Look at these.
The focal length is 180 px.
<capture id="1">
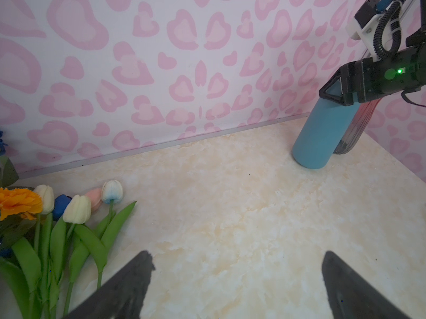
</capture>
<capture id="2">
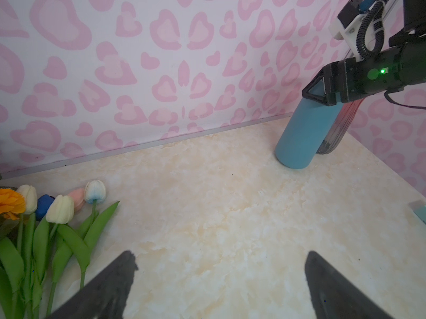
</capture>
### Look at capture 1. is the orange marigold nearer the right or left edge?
left

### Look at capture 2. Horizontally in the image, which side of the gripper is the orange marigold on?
left

